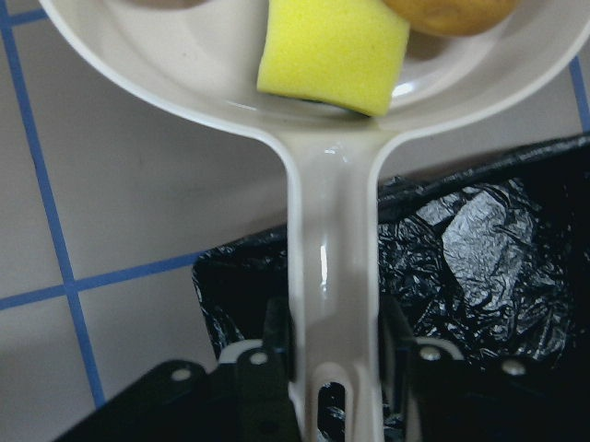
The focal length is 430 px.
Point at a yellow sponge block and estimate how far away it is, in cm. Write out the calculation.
Location: (333, 51)
Endpoints: (266, 41), (401, 61)
Apparent size = sqrt((401 - 266)**2 + (61 - 41)**2) = 136 px
Physical size ~ 5.8 cm
Distance = focal length * physical size / apparent size = 430 * 5.8 / 136 = 18.3 cm
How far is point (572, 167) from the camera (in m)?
0.36
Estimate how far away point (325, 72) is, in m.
0.18
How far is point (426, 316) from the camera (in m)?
0.36
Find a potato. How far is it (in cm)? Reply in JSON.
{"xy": [435, 17], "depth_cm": 18.4}
